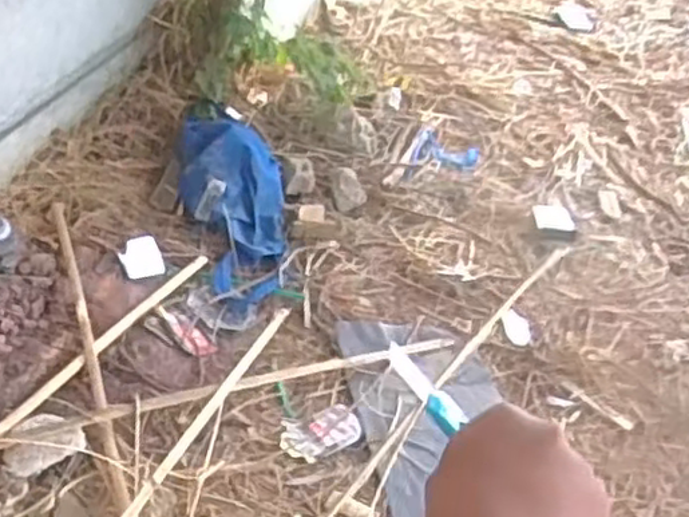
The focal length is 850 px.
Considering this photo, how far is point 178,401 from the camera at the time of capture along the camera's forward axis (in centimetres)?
105.6

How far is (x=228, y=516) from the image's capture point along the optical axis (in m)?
0.953

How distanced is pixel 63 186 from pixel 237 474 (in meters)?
0.586

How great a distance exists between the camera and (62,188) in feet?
4.313

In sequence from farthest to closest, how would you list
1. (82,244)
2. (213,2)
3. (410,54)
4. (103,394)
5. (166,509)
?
1. (410,54)
2. (213,2)
3. (82,244)
4. (103,394)
5. (166,509)

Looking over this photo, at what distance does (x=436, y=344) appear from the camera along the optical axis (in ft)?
4.069

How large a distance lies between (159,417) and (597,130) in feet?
3.771

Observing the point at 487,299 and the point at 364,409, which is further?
the point at 487,299

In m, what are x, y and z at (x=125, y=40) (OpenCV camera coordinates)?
(-0.388, -0.382, 1.512)

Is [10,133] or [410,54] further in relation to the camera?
[410,54]

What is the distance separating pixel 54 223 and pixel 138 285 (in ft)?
0.573

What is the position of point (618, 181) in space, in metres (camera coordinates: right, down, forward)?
(0.490, -0.133, 1.690)

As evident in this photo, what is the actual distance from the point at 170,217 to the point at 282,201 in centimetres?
18.7

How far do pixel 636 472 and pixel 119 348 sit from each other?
679mm

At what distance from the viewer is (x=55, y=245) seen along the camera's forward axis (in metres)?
1.228

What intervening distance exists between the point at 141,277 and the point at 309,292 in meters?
0.252

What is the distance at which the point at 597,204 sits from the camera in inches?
63.57

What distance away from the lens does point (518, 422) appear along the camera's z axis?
0.478 metres

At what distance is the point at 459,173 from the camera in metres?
1.623

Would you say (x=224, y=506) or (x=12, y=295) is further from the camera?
(x=12, y=295)

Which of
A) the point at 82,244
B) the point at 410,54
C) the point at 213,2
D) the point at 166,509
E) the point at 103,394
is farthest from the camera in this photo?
the point at 410,54

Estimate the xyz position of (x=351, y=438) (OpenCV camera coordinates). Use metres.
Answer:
(0.008, 0.230, 1.086)

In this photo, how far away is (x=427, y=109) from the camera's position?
177.5 cm
